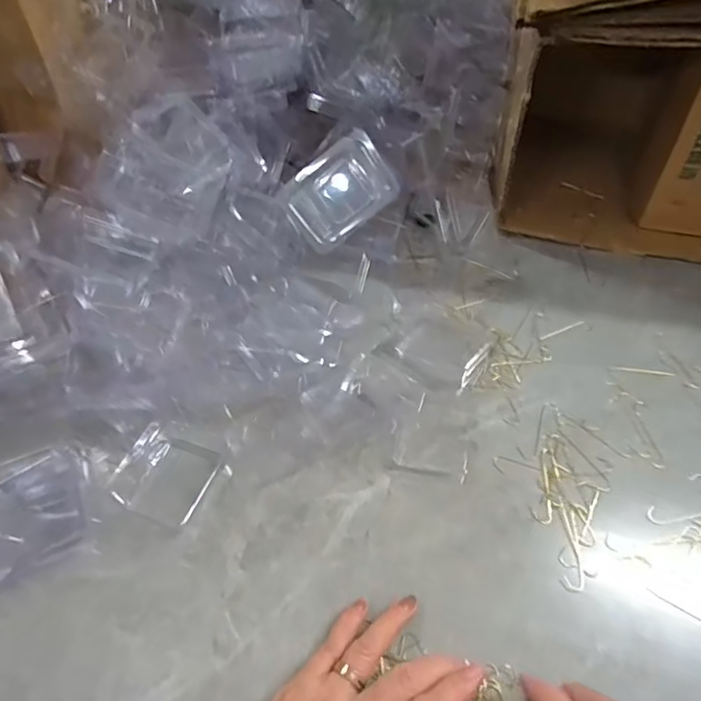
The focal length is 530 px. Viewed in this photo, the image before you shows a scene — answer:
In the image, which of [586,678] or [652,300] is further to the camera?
[652,300]

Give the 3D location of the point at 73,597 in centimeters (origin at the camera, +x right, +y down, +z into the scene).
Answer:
(-18.5, 16.5, 35.7)

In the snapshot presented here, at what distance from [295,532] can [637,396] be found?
12.55 inches

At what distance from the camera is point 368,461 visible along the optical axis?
0.43 m

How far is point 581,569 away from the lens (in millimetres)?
372

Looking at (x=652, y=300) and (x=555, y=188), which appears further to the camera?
(x=555, y=188)

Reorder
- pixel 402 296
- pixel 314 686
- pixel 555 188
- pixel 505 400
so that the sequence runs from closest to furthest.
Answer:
pixel 314 686, pixel 505 400, pixel 402 296, pixel 555 188

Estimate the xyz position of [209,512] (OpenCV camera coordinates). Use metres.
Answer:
(-0.104, 0.119, 0.394)

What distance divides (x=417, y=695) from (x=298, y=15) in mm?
602

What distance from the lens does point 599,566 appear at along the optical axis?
37.4 cm

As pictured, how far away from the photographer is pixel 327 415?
0.46m

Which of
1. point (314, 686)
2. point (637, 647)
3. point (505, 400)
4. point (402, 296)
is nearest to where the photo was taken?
point (314, 686)

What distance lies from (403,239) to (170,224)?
25.4 cm

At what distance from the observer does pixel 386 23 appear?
63.1 centimetres

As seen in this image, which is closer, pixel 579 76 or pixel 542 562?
pixel 542 562

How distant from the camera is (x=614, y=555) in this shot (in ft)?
1.24

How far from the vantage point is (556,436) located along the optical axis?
444 millimetres

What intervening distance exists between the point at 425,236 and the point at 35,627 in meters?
0.51

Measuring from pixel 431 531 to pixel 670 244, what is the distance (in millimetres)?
462

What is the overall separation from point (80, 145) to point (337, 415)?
13.24 inches

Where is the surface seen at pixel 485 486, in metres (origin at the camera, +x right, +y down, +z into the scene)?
(0.104, 0.105, 0.413)

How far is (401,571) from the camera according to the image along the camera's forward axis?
0.37 metres

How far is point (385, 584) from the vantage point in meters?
0.36
